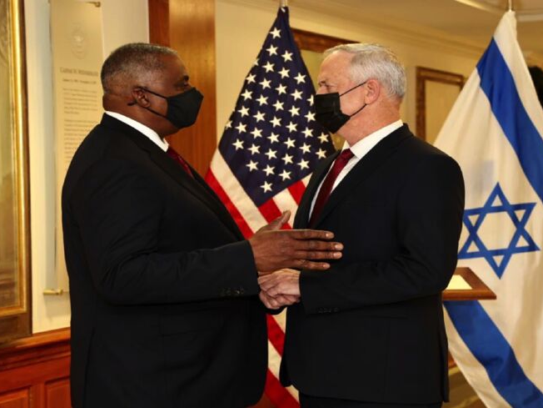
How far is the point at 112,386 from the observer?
6.93 ft

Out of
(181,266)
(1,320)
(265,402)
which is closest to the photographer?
(181,266)

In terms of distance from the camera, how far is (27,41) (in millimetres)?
3471

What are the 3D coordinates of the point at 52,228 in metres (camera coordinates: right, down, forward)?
(-0.92, 0.10, 3.60)

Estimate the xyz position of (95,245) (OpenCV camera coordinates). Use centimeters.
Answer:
(-41, 10, 203)

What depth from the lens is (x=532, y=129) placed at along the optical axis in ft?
13.9

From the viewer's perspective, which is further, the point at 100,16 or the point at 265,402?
the point at 265,402

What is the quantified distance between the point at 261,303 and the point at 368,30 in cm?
439

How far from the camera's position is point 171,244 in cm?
211

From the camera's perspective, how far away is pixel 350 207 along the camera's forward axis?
2.20m

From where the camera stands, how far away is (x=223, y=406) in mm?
2208

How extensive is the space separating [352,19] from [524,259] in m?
2.61

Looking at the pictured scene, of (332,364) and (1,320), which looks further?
(1,320)

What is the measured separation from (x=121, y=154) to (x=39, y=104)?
1.58 metres

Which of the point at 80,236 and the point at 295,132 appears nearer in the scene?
the point at 80,236

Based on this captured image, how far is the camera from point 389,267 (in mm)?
2126

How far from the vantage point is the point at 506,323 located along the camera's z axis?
4.24 metres

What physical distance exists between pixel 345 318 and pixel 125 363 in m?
0.57

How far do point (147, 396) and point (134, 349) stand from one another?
121mm

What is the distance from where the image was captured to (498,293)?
4245 millimetres

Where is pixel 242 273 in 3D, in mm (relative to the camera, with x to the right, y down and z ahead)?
(-69, 165, 2067)

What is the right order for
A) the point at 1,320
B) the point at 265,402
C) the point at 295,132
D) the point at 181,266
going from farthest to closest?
the point at 265,402, the point at 295,132, the point at 1,320, the point at 181,266

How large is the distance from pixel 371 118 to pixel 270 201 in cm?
160
